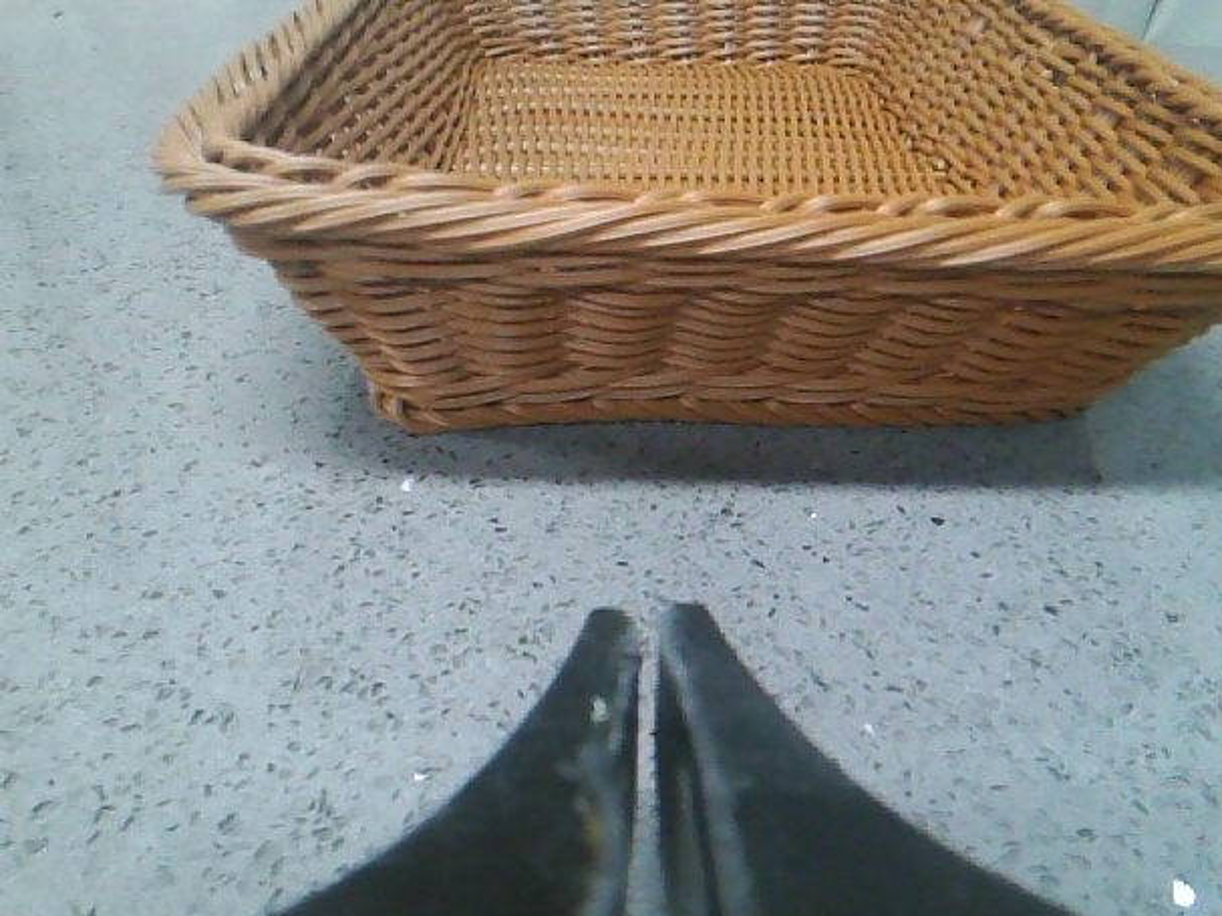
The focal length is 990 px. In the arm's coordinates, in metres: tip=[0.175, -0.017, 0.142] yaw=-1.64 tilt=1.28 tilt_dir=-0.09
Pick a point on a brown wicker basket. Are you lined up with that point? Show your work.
Brown wicker basket: at (725, 302)
Spot straight below the gripper: (616, 903)
Gap right in the image ≈ 0.015 m
Gap up in the image ≈ 0.095 m
Image right, in the arm's axes = (cos(yaw), sin(yaw)) = (cos(-1.64), sin(-1.64)) = (-0.069, -0.998)
Image up, in the arm's axes = (-sin(yaw), cos(yaw)) = (0.998, -0.069)
Move = gap right * image right + gap up * image up = 0.015 * (-0.069, -0.998) + 0.095 * (0.998, -0.069) = (0.094, -0.022) m
Target = tip + move = (0.175, -0.017) + (0.094, -0.022) = (0.269, -0.039) m
Distance to move = sqrt(0.094^2 + (-0.022)^2) = 0.097 m
Lined up (within 0.02 m)? 0.097 >= 0.02, so no
